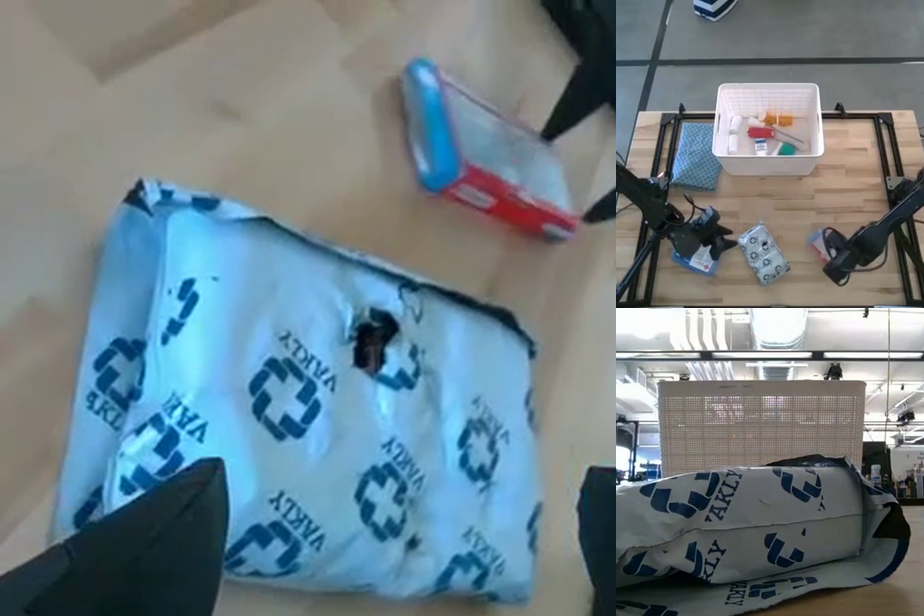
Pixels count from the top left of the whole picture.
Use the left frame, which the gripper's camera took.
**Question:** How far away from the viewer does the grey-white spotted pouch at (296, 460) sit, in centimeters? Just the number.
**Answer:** 20.5

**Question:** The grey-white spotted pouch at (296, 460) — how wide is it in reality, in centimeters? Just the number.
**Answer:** 11.6

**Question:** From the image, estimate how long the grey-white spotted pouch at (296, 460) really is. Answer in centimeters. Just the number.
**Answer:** 18.5

